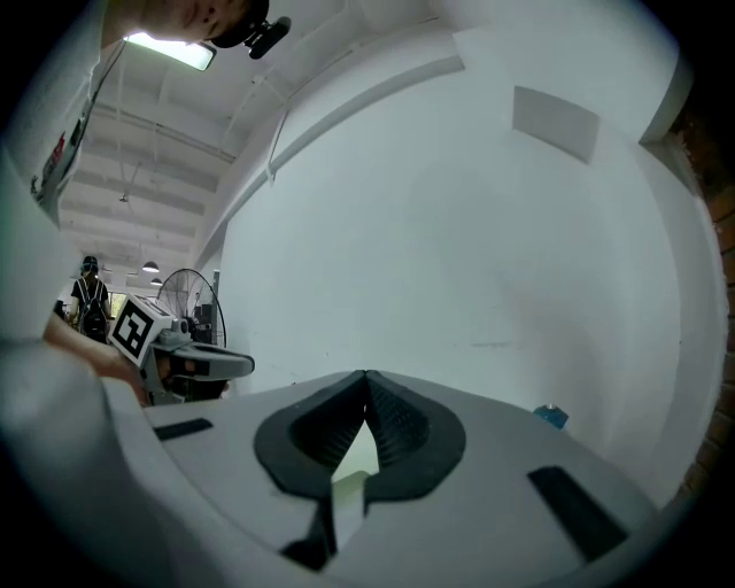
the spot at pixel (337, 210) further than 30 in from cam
No.
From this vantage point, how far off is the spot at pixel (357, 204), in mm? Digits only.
568
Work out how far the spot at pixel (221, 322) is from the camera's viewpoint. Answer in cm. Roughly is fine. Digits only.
128
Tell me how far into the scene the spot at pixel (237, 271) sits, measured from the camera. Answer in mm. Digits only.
1147
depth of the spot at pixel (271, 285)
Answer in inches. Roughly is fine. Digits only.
32
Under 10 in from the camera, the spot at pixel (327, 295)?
No.
